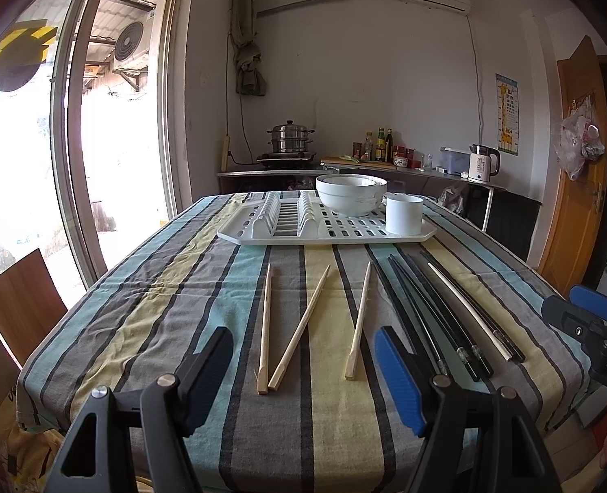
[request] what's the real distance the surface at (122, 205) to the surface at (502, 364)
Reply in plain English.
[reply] Looks like 3.0 m.
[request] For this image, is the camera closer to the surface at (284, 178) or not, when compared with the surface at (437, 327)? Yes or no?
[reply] no
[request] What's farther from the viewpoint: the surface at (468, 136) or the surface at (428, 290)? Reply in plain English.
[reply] the surface at (468, 136)
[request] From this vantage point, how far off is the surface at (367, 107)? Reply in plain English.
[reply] Its depth is about 1.6 m.
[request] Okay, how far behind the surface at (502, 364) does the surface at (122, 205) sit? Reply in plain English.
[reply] By about 2.0 m.
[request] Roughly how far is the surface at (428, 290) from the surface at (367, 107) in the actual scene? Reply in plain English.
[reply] That's roughly 1.7 m.
